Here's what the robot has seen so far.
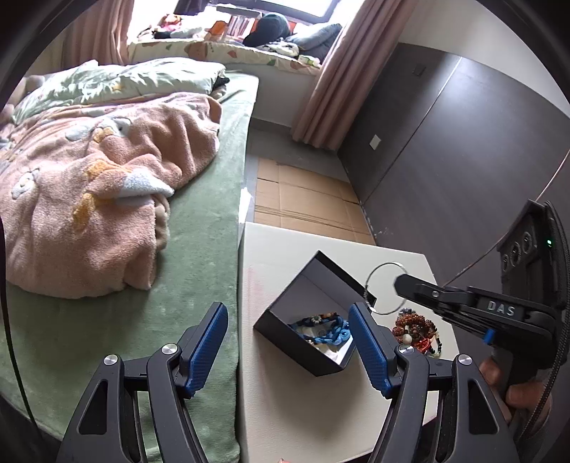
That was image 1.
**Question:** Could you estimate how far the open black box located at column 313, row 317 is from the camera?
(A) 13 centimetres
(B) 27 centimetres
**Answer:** (B)

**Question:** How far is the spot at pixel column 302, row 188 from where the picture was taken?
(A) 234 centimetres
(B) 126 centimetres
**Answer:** (B)

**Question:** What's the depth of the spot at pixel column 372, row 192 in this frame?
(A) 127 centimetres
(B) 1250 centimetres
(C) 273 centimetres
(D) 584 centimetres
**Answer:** (A)

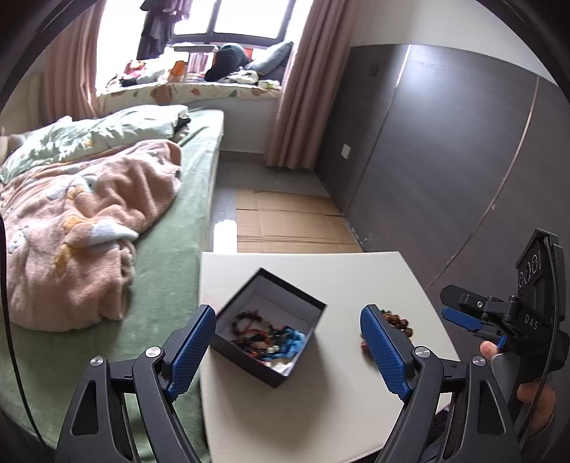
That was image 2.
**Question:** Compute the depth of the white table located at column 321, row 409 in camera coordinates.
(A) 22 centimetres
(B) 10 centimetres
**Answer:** (A)

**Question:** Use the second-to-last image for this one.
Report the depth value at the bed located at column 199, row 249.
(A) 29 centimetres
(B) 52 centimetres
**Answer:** (A)

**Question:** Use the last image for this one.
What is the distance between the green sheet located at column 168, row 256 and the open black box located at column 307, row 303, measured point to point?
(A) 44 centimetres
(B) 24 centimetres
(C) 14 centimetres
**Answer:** (B)

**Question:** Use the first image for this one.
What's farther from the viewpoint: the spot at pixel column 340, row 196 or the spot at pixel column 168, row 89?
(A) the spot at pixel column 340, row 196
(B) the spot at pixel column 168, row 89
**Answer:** (A)

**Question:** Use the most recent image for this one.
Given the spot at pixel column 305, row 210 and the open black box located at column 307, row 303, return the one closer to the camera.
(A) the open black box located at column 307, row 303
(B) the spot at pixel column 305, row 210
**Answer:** (A)

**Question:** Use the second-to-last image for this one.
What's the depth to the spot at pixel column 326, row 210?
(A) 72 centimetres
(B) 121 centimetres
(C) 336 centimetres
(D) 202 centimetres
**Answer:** (B)

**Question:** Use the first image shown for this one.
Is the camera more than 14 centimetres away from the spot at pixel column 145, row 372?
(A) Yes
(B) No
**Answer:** (B)

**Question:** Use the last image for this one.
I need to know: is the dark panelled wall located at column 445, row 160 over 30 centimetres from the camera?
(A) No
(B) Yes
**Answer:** (B)

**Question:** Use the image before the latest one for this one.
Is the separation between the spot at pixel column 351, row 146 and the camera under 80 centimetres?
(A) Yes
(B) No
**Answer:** (B)

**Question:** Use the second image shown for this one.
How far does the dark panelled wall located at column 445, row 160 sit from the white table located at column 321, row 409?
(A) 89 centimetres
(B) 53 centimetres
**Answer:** (A)

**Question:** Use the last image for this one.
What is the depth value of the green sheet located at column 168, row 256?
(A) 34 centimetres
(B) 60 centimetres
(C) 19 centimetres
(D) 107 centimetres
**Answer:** (A)

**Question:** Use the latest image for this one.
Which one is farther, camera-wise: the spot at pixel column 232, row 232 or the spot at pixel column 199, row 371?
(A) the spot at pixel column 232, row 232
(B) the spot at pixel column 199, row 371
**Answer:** (A)

